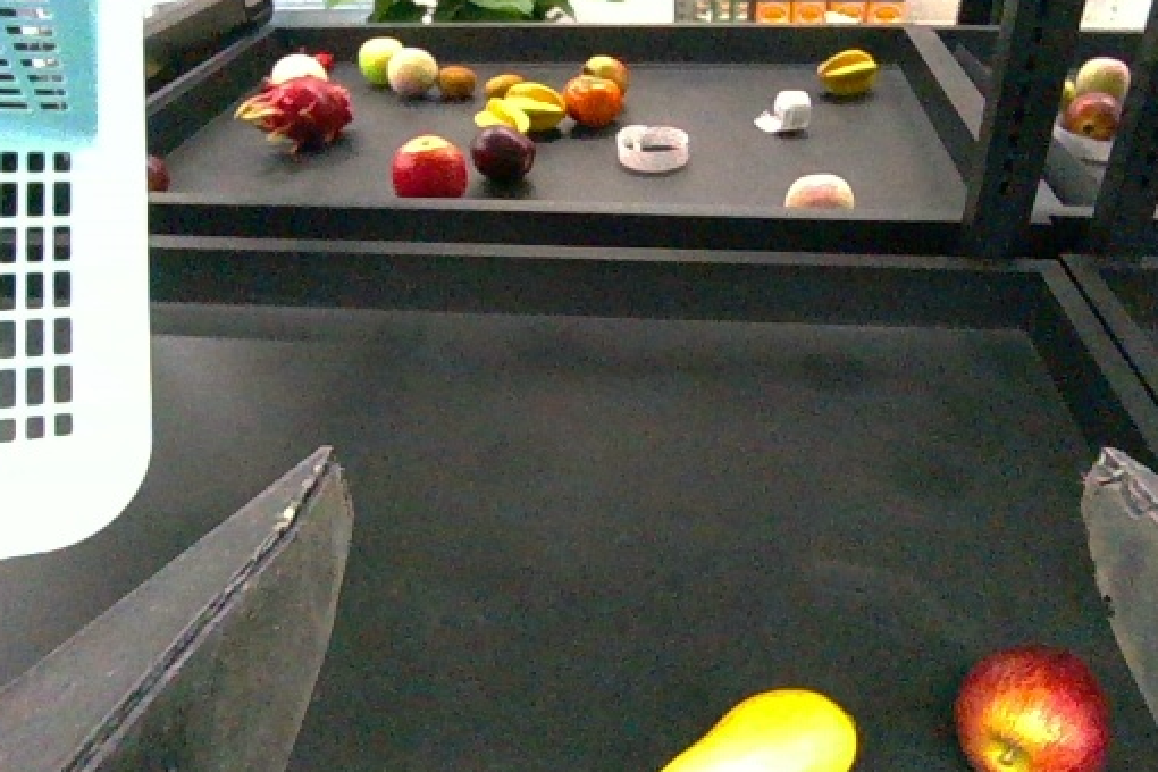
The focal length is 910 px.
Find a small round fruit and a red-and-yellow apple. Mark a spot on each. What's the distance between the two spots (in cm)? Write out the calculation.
Small round fruit: pixel (500, 153), depth: about 116.5 cm
Red-and-yellow apple: pixel (430, 166), depth: about 110.2 cm
Offset across the image: about 8.1 cm
Depth offset = 116.5 - 110.2 = 6.3 cm
Total distance = sqrt(offset across the image^2 + depth offset^2) = sqrt(8.1^2 + 6.3^2) = 10.3 cm
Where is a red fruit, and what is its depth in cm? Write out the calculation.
Location: (305, 110)
Edge pixels: (257, 124), (350, 103)
Size in pixels = sqrt((350 - 257)^2 + (124 - 103)^2) = 95 px
Physical size: about 13.5 cm
Distance from the camera = focal length * physical size / size in pixels = 910 * 13.5 / 95 = 129.3 cm
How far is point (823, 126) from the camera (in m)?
1.329
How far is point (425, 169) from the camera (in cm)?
110.0
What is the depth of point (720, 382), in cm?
82.6
